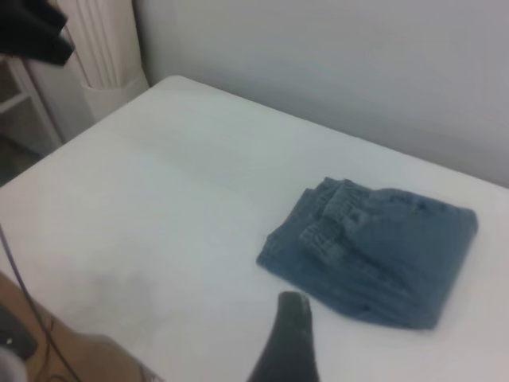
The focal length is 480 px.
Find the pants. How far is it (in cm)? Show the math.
Position in the image: (374, 251)
Opposite edges: (279, 226), (456, 276)
Apparent size = sqrt((456 - 279)**2 + (276 - 226)**2) = 184 px
Actual size ~ 26.5 cm
Depth = focal length * actual size / apparent size = 480 * 26.5 / 184 = 69.1 cm
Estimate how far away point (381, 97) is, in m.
0.95
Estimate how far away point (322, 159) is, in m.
0.91
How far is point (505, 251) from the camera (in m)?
0.73
